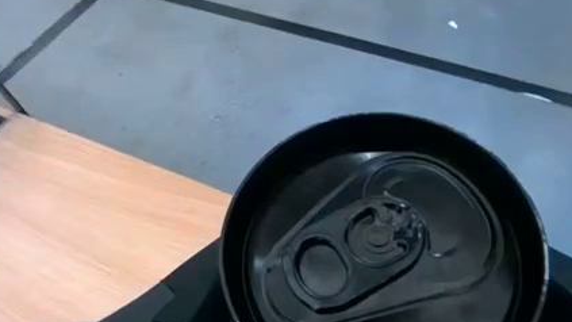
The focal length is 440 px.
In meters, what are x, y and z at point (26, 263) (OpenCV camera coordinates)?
(-0.158, 0.063, 0.281)

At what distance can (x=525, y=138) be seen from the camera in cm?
149.5

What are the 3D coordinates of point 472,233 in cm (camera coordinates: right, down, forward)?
(3.2, 1.3, 7.3)

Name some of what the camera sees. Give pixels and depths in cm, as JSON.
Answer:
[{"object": "black-topped can", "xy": [383, 256], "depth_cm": 7.2}]

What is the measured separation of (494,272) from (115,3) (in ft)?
7.497

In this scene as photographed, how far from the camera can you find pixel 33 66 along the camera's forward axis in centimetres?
187.7

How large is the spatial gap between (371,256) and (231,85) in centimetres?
170.2

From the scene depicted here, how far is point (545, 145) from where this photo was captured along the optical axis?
1473 millimetres

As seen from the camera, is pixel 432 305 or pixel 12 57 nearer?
pixel 432 305

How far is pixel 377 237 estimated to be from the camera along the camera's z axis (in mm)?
73

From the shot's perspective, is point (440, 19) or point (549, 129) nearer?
point (549, 129)

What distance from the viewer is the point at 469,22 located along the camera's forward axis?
1874mm

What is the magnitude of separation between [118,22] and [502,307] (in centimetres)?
217.1

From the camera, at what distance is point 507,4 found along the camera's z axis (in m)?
1.925

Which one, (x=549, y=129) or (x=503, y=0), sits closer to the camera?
(x=549, y=129)

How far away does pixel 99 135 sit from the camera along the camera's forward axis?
163.0cm

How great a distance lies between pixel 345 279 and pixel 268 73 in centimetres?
172.3

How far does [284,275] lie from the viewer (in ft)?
0.245
